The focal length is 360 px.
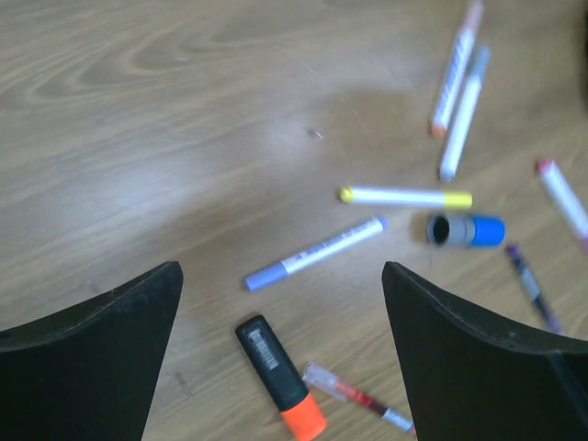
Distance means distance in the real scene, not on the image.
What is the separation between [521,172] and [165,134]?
12.74 inches

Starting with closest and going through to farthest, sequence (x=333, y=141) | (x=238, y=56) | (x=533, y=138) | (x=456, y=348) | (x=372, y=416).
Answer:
(x=456, y=348)
(x=238, y=56)
(x=333, y=141)
(x=372, y=416)
(x=533, y=138)

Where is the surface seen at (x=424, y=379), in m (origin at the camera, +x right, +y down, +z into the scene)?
(0.037, 0.045, 0.104)

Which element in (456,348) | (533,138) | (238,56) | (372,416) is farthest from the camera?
(533,138)

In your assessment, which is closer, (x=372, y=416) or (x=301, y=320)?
(x=301, y=320)

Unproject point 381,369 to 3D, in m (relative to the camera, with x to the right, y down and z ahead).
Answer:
(0.074, 0.126, 0.312)

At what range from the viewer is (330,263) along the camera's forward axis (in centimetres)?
29.3

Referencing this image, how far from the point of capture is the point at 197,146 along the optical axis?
0.850ft

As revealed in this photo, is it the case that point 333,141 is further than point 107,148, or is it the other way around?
point 333,141

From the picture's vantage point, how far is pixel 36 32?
227 millimetres

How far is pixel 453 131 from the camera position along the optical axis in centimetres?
31.4

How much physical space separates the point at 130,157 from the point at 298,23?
161mm

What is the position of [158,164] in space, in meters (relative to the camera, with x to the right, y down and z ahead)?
(-0.097, -0.042, 0.252)

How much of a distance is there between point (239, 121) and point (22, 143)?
0.463 ft

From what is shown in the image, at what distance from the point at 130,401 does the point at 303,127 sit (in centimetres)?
22.4

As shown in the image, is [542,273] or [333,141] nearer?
[333,141]

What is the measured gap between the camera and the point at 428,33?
308mm

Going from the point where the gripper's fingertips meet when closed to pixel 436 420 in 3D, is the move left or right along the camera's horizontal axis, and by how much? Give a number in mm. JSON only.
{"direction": "right", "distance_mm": 44}

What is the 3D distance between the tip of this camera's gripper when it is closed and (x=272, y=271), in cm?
12.3

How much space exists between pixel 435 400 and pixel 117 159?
0.237 metres

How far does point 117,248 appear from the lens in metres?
0.248

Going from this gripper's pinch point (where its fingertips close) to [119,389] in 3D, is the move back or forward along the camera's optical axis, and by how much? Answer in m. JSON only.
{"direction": "back", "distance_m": 0.050}

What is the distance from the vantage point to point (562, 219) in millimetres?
363

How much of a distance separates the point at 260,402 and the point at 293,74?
0.258 metres

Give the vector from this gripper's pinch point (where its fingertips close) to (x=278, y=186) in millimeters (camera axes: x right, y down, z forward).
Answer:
(-7, -49, 128)

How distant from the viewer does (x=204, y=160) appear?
261 millimetres

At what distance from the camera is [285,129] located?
0.277 m
